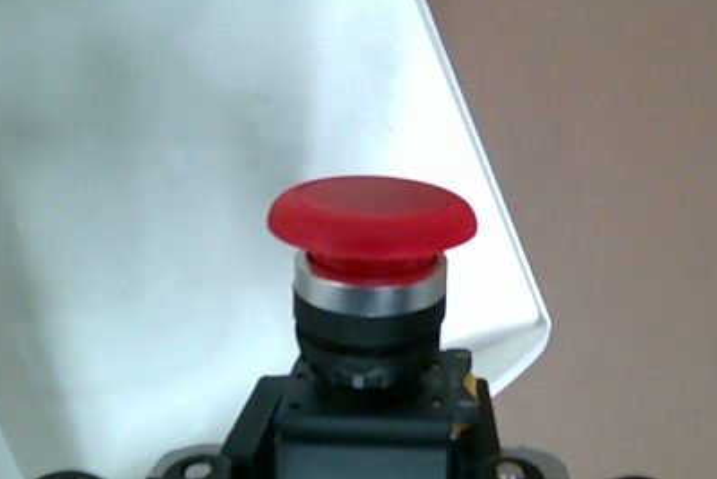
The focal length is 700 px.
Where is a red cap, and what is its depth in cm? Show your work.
Position in the image: (371, 232)
Edges: (271, 231), (475, 231)
Apparent span = 475 − 271 = 204 px
True span ≈ 3.9 cm
Distance = focal length × true span / apparent span = 700 × 3.9 / 204 = 13.4 cm
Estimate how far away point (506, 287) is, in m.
0.307
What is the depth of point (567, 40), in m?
0.449
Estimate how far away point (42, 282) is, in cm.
28.5
